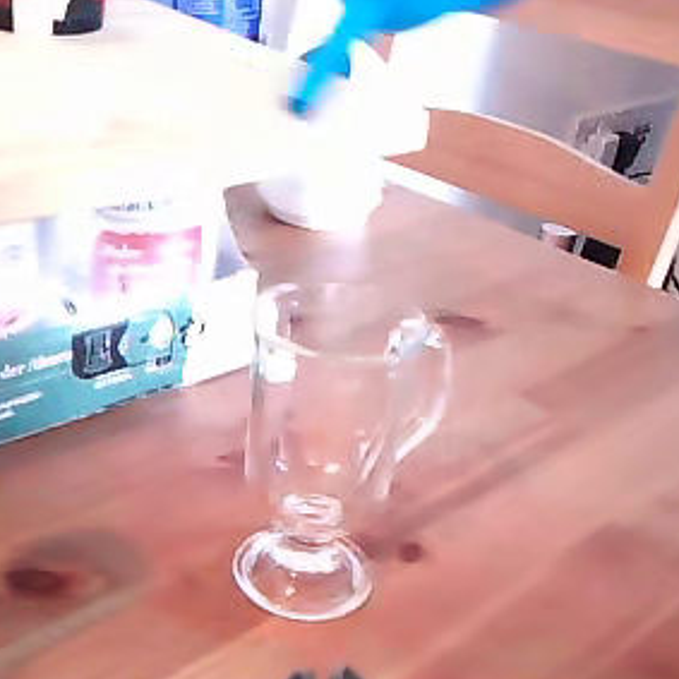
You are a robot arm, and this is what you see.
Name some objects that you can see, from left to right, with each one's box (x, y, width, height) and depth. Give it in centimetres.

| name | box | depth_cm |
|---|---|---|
| metal can | [89, 197, 132, 108] | 49.6 |
| clear glass mug | [233, 283, 218, 338] | 35.9 |
| wooden board | [393, 108, 269, 137] | 90.1 |

